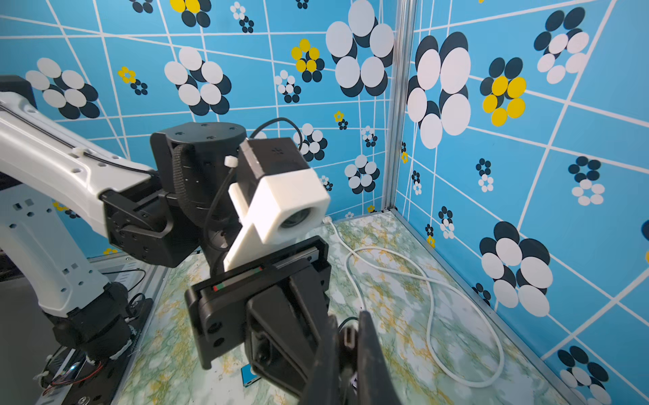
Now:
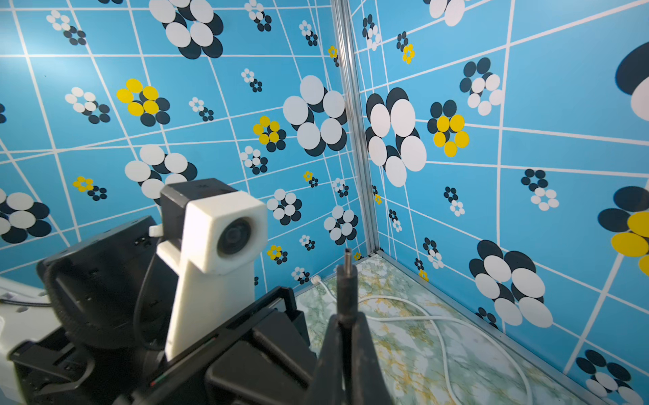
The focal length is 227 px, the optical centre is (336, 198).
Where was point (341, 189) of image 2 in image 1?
[369, 139]
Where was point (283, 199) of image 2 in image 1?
[309, 135]
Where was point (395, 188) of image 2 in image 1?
[425, 149]
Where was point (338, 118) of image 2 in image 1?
[382, 59]
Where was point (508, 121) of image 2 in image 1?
[579, 95]
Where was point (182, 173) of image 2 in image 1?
[216, 85]
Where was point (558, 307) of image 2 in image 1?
[559, 302]
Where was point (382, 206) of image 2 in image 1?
[407, 165]
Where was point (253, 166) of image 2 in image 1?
[285, 93]
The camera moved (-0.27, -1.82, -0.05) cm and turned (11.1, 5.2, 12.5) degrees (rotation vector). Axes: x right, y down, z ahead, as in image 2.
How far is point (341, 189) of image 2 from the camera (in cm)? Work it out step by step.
Match in image 1: (369, 139)
Lens distortion: small
Corrected for the turn = (369, 139) rotated by (-11.1, -5.2, -12.5) degrees = (339, 181)
Parallax in y = 181 − 189 = -8 px, too small to triangulate
Depth ≈ 80.0 cm
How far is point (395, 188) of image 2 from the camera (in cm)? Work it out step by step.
Match in image 1: (425, 149)
Lens distortion: small
Corrected for the turn = (425, 149) rotated by (-11.1, -5.2, -12.5) degrees = (393, 179)
Parallax in y = 179 − 188 = -9 px, too small to triangulate
Depth ≈ 70.6 cm
